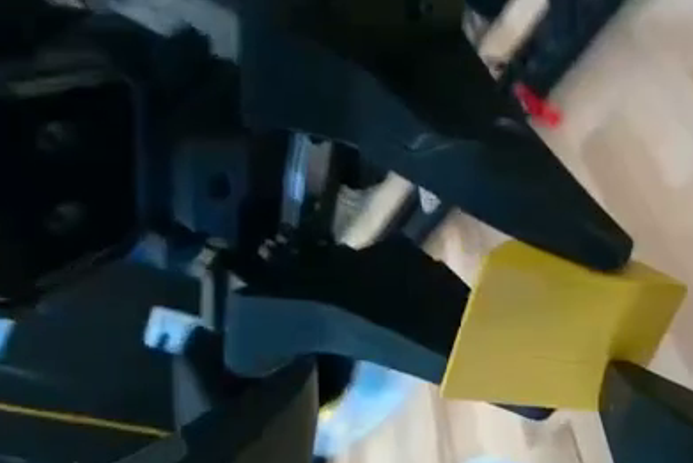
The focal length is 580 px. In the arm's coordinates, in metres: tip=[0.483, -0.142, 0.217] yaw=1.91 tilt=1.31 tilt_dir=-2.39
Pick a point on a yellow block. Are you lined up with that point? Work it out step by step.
Yellow block: at (559, 318)
Where the gripper would land if lowered vertically: (465, 384)
Offset right in the image ≈ 0.021 m
Offset up in the image ≈ 0.005 m
Image right, in the arm's axes = (cos(yaw), sin(yaw)) = (cos(1.91), sin(1.91)) = (-0.333, 0.943)
Image up, in the arm's axes = (-sin(yaw), cos(yaw)) = (-0.943, -0.333)
Move = offset right × image right + offset up × image up = 0.021 × (-0.333, 0.943) + 0.005 × (-0.943, -0.333) = (-0.012, 0.018) m
Goal = tip + move = (0.483, -0.142) + (-0.012, 0.018) = (0.471, -0.124) m
Distance to move = √((-0.012)² + 0.018²) = 0.022 m
Lined up (within 0.02 m)? 0.022 ≥ 0.02, so no
